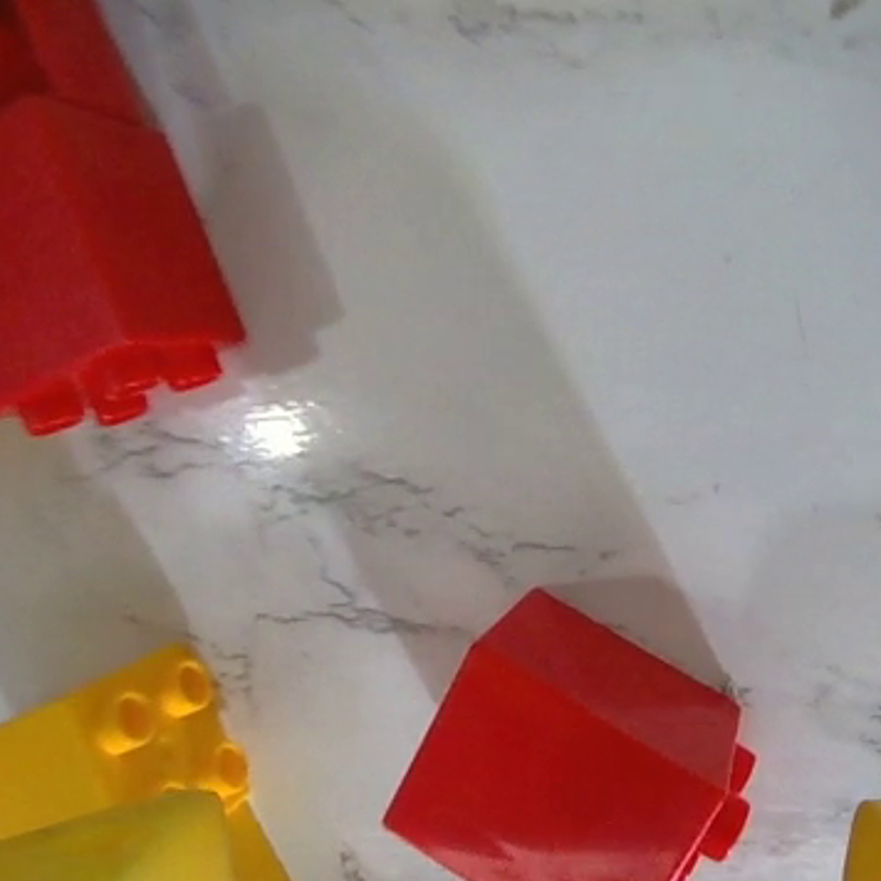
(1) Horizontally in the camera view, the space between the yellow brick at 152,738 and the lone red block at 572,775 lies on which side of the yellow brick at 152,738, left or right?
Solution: Right.
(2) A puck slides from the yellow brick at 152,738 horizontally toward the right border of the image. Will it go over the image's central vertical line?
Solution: Yes.
